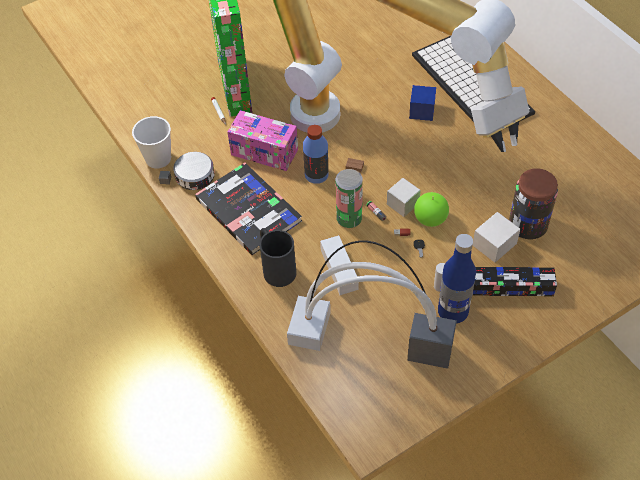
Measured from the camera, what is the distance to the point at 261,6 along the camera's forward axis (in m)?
2.390

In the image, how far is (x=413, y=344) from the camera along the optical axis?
68.68 inches

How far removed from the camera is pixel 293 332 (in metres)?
1.791

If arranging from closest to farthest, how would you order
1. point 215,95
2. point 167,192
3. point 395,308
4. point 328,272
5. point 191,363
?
point 328,272 < point 395,308 < point 167,192 < point 215,95 < point 191,363

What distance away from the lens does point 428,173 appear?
6.767 feet

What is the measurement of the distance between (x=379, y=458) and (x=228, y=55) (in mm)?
894

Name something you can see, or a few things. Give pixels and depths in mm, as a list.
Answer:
- book (247, 206): 2003 mm
- cup (153, 141): 2103 mm

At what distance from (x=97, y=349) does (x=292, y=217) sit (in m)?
0.847

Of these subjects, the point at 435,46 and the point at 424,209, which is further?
the point at 435,46

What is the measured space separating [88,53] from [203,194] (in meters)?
0.548

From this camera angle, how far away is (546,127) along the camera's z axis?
6.988 feet

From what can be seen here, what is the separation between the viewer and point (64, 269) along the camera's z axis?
270.2cm

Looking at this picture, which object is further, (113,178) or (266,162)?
(113,178)

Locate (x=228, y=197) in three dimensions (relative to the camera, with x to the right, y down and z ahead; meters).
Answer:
(-0.192, -0.089, 2.018)

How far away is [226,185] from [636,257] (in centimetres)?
85.2

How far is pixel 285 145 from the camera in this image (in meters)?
2.018

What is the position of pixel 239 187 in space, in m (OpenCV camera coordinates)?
(-0.170, -0.111, 2.033)

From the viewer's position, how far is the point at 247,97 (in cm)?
213.7
